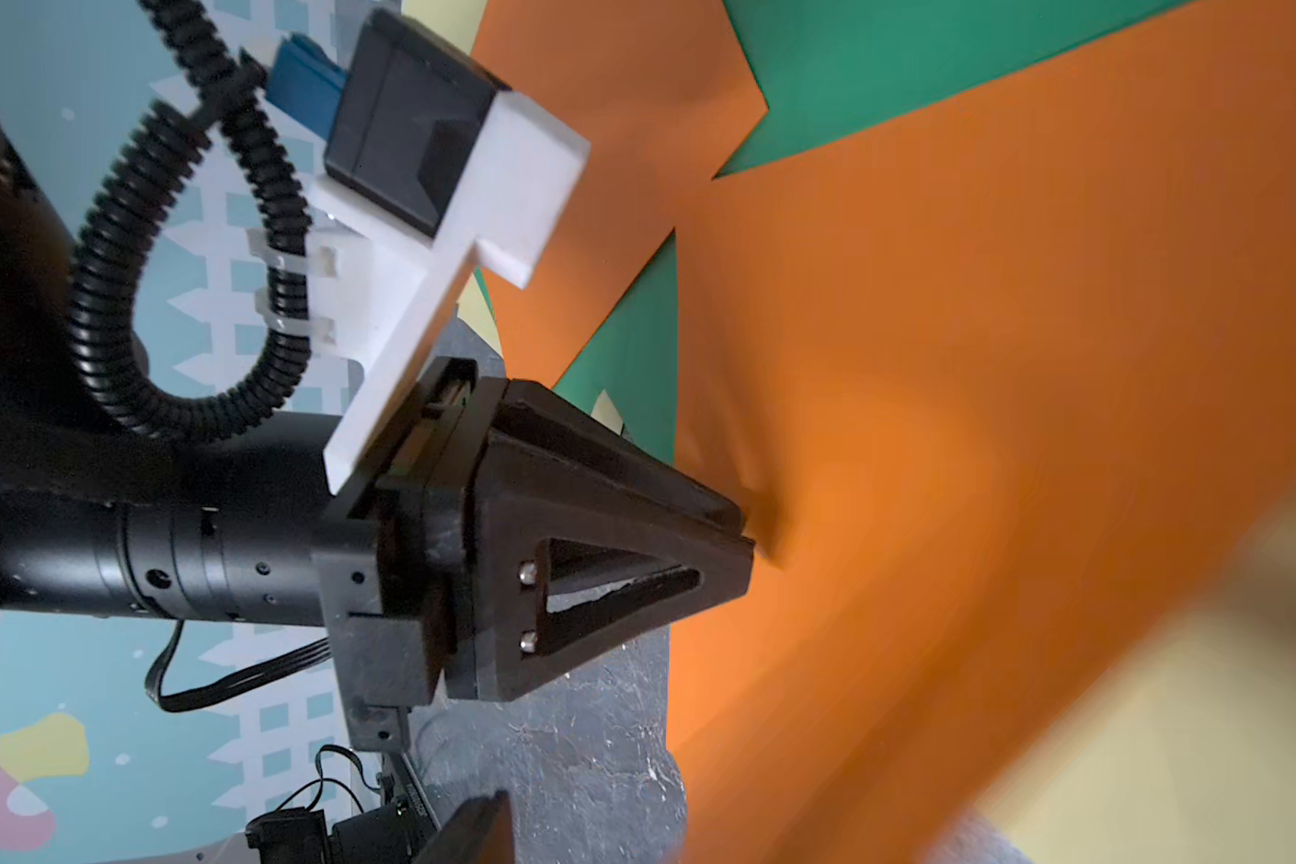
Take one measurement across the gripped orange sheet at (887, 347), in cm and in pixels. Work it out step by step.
Actual size ~ 15.6 cm
Endpoints: (714, 184), (1165, 611)
Size in pixels = sqrt((1165 - 714)**2 + (611 - 184)**2) = 621 px
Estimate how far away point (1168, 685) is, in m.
0.11
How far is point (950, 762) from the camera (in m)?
0.14
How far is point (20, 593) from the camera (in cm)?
16.1
